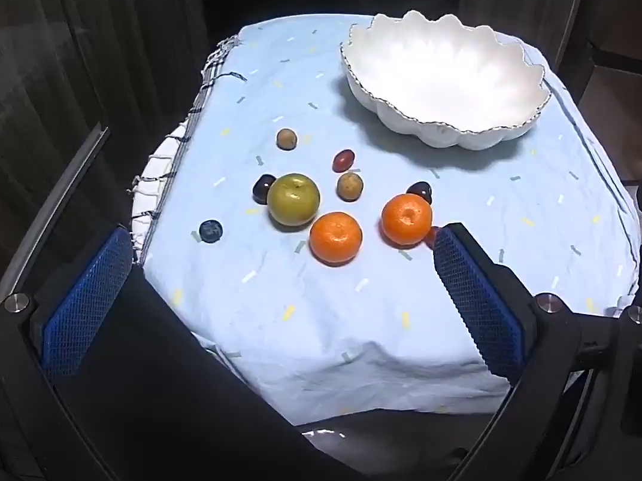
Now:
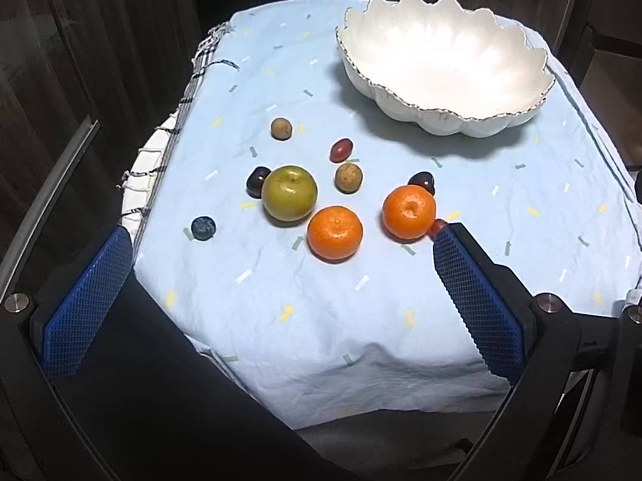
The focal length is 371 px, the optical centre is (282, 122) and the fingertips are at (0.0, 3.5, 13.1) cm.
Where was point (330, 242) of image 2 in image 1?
[332, 246]
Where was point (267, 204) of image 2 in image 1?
[272, 209]
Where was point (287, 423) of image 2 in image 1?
[288, 419]
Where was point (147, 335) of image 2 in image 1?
[154, 332]
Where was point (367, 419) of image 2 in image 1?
[364, 417]
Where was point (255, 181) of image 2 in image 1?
[261, 188]
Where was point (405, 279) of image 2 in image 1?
[402, 282]
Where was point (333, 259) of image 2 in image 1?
[334, 262]
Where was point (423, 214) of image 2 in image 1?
[420, 221]
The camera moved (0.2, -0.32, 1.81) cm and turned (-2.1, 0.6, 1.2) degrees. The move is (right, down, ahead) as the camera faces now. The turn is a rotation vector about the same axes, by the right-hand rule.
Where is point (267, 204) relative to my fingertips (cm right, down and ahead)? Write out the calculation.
Same point in image 1: (272, 209)
Lens distortion: small
Corrected for the turn = (272, 209) rotated by (2.1, -0.6, -1.2) degrees = (270, 195)
Shift in y = 195 - 204 = -9 px, too small to triangulate
Depth ~ 30.2 cm
Right of the camera = (x - centre x) * depth / focal length = (267 - 282) * 30.2 / 371 = -1.2 cm
Down from the camera = (y - centre y) * depth / focal length = (204 - 122) * 30.2 / 371 = 6.7 cm
From the fingertips = (right, down, depth) - fingertips = (-1.2, 6.7, 30.2) - (0.0, 3.5, 13.1) = (-1.2, 3.2, 17.1) cm
Between the fingers? no
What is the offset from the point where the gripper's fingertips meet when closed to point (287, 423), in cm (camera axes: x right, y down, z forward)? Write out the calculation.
Same point in image 1: (288, 419)
Lens distortion: too large to triangulate
Depth ~ 22.0 cm
Right of the camera ~ 0.4 cm
Down from the camera ~ 23.7 cm
From the fingertips = (right, down, depth) - fingertips = (0.4, 23.7, 22.0) - (0.0, 3.5, 13.1) = (0.4, 20.2, 8.9) cm
Between the fingers? no
